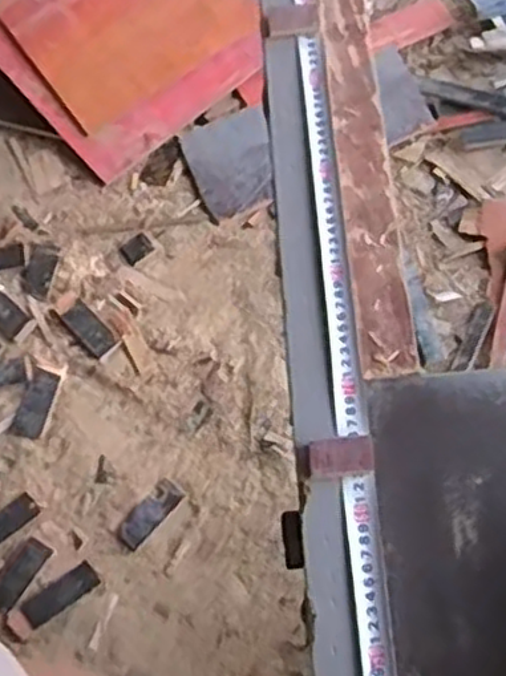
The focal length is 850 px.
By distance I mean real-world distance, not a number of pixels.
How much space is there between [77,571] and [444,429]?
2.908 feet

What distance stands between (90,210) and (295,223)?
97.9cm

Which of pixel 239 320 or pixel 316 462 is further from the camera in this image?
pixel 239 320

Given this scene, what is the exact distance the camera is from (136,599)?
1.385m

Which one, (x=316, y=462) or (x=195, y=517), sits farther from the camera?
(x=195, y=517)

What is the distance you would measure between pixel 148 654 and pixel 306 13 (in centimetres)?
99.3

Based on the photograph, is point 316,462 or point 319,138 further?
point 319,138

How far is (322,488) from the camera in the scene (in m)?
0.620

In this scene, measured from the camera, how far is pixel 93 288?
1.571 meters

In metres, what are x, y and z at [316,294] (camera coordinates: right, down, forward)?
(0.053, -0.035, 0.691)

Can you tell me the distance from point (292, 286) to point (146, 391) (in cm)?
84.8

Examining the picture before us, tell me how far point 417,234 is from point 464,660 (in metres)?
1.001

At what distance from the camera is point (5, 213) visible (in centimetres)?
164.7

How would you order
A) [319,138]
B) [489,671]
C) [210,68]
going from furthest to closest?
1. [210,68]
2. [319,138]
3. [489,671]

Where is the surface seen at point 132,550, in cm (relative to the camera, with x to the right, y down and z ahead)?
(-19.3, 34.7, 141.6)

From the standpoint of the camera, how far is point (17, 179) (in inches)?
65.96

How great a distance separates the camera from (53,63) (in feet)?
5.519

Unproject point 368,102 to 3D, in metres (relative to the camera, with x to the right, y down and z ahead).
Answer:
(0.114, -0.230, 0.830)

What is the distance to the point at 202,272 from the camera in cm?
157.2

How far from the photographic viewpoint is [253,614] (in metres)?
1.362

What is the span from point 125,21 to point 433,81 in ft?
1.975

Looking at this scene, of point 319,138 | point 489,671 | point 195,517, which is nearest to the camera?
point 489,671

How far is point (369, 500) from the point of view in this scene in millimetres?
620
